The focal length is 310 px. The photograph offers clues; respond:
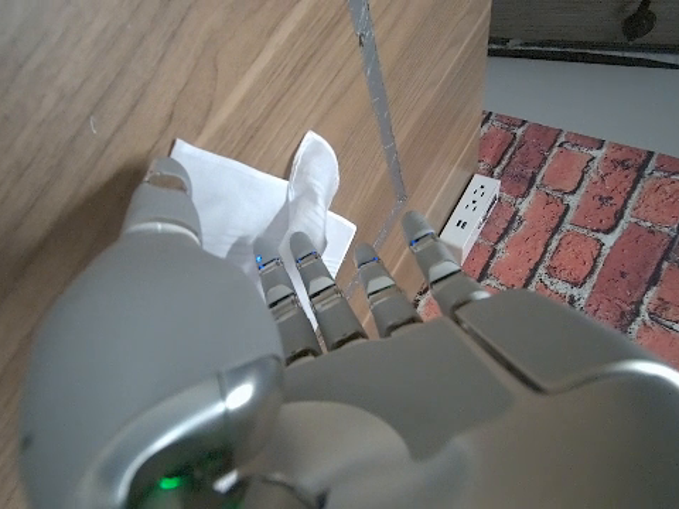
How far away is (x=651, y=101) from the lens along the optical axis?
137.5 cm

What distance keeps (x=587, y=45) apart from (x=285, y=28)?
1.819m

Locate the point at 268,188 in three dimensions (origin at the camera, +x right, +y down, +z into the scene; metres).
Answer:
(-0.049, -0.040, 0.208)

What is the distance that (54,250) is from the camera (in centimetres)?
12.3

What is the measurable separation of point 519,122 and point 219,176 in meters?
0.754

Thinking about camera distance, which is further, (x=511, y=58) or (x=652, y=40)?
(x=511, y=58)

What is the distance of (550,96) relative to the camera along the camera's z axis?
4.975ft

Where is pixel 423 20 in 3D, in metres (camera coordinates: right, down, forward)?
(0.072, -0.188, 0.290)

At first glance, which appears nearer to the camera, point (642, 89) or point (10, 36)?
point (10, 36)

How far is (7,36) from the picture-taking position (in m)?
0.093

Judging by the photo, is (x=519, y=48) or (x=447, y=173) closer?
(x=447, y=173)

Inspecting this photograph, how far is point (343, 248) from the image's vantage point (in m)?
0.320

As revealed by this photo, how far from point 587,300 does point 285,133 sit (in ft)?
1.916

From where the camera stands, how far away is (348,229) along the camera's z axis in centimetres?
31.2

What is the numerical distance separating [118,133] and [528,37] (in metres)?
1.923

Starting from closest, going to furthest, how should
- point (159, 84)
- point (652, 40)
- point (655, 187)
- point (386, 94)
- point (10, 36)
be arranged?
point (10, 36) → point (159, 84) → point (386, 94) → point (655, 187) → point (652, 40)

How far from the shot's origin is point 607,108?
1.417 m

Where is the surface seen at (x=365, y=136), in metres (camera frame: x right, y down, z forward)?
(0.021, -0.096, 0.284)

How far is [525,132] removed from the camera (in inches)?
28.32

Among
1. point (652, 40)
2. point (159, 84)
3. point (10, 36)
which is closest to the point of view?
point (10, 36)

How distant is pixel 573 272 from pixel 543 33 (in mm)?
1401

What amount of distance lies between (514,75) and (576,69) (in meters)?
0.233

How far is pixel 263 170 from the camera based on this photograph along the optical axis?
203mm
